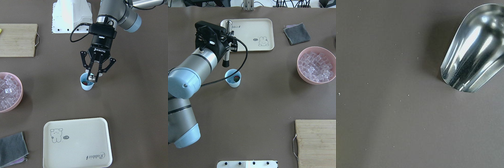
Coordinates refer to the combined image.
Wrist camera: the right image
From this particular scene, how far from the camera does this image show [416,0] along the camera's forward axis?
39.4 centimetres

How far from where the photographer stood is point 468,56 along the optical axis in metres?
0.38

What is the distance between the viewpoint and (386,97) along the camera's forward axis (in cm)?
39.5

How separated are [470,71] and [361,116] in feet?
0.63

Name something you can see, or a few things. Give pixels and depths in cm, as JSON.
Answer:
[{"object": "metal scoop", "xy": [482, 47], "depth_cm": 37.8}]

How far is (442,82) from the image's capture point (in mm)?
398

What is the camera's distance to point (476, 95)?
0.40 m

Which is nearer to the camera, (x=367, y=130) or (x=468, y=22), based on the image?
(x=468, y=22)

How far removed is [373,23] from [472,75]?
0.606ft

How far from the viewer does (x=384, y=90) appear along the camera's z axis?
0.39m

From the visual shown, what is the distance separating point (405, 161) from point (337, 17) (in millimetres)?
265

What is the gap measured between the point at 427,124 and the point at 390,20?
0.18m

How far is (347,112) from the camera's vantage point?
392 mm

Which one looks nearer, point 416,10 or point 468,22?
point 468,22

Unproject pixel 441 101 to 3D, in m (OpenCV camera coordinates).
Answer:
(0.036, 0.029, 0.399)

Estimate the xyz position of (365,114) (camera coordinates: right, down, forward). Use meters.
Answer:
(-0.090, 0.050, 0.394)

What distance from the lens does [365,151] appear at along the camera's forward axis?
395 millimetres
